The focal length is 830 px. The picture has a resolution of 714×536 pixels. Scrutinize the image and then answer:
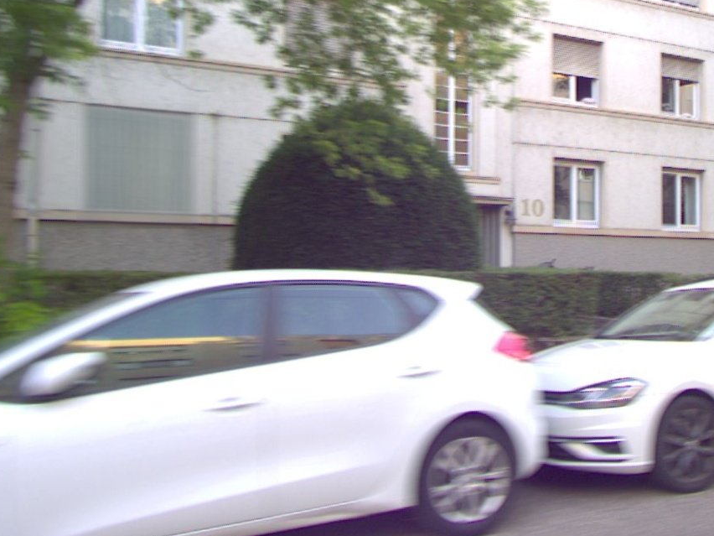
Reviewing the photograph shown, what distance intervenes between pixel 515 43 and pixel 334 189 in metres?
4.52

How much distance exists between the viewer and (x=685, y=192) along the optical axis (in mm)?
22621

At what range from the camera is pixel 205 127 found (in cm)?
1730

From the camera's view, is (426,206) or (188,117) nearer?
(426,206)

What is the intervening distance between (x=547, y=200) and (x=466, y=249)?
823 cm

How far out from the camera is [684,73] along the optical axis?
22.0 metres

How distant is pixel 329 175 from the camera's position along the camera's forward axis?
12.0 metres

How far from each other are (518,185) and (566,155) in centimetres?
170

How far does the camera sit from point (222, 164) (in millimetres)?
17451

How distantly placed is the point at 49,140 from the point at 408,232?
788cm

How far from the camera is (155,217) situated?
55.8ft

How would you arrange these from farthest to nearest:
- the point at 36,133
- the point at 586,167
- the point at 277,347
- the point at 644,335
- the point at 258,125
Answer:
the point at 586,167 > the point at 258,125 > the point at 36,133 > the point at 644,335 > the point at 277,347

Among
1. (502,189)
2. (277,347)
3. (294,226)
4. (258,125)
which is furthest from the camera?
(502,189)

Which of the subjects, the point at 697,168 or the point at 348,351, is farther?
the point at 697,168

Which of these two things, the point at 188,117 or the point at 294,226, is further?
the point at 188,117

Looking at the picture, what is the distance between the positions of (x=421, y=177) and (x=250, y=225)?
2609 mm

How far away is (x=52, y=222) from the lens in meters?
16.4

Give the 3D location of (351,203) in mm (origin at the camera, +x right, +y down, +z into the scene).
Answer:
(-61, -883, 11924)

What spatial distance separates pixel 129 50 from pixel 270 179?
5.80 meters

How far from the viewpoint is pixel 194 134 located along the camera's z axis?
17.2 metres

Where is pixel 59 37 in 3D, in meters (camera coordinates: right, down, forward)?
(-2.13, -1.63, 6.46)

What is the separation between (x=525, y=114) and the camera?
65.5 ft

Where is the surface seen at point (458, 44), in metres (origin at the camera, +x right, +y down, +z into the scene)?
(1.15, -2.44, 9.25)
